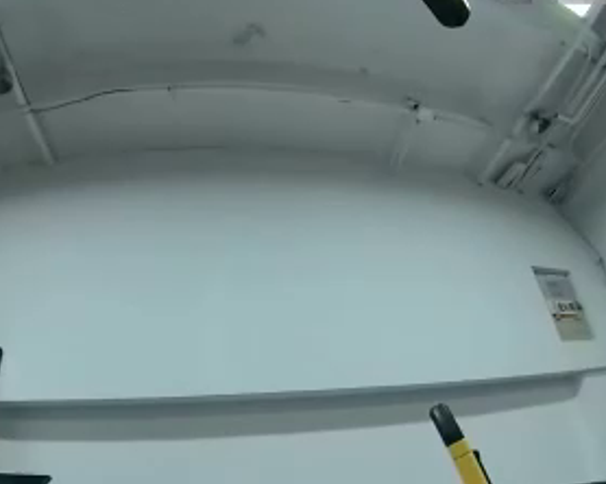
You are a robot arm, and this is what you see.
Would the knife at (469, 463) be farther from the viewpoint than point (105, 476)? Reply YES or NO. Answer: NO
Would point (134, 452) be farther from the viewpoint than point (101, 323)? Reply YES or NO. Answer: NO
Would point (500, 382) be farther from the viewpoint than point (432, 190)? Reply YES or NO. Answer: NO
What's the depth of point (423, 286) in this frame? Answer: about 1.74 m
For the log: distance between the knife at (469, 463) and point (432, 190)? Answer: about 2.37 m
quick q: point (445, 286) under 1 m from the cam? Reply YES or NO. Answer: NO
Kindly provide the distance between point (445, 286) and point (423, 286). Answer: about 0.14 m
